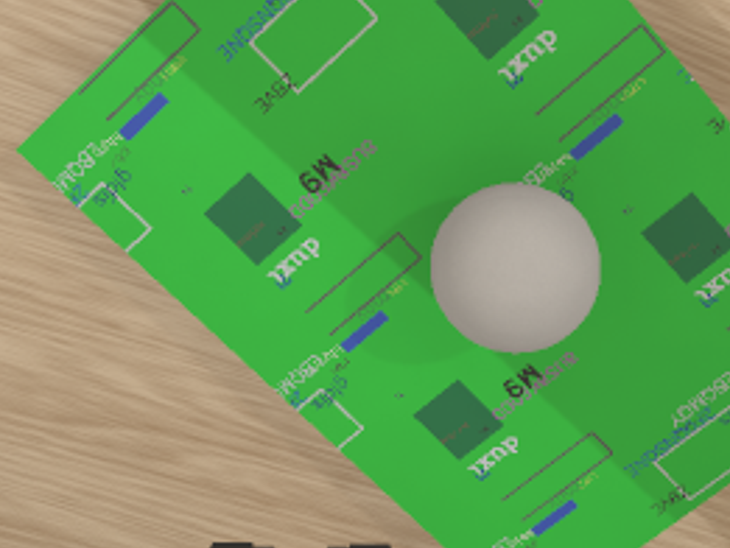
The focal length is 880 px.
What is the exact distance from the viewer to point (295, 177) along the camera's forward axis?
0.784 feet

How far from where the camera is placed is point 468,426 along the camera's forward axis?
10.48 inches

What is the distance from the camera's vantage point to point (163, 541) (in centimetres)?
31.2

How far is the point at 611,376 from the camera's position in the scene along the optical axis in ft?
0.844

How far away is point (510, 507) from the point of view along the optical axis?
10.89 inches

